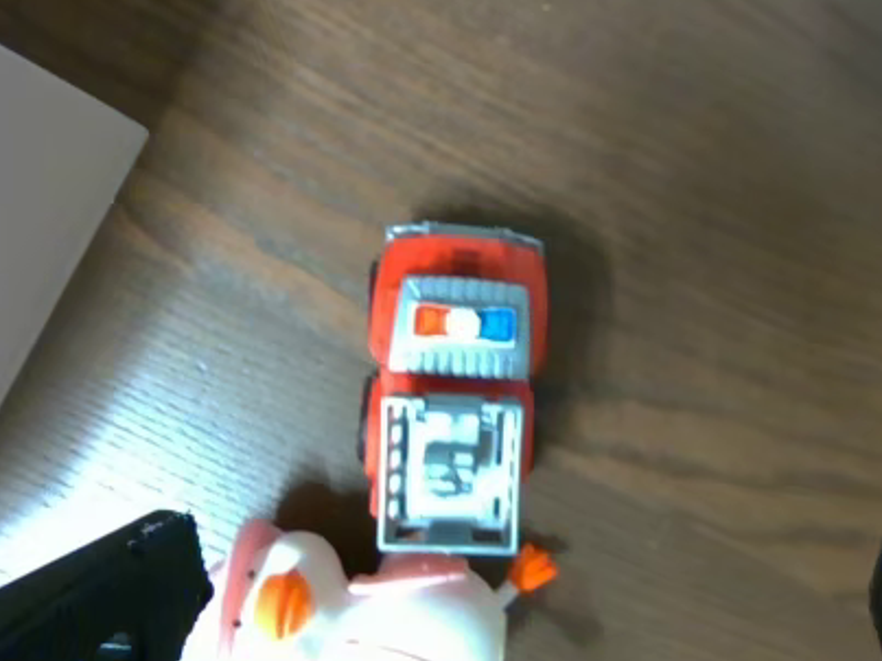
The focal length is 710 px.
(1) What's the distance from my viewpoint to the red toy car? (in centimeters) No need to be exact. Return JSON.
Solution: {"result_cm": 21}
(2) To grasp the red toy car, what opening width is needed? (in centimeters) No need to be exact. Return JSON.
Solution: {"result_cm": 5}
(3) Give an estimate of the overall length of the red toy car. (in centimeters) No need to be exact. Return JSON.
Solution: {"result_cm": 10}
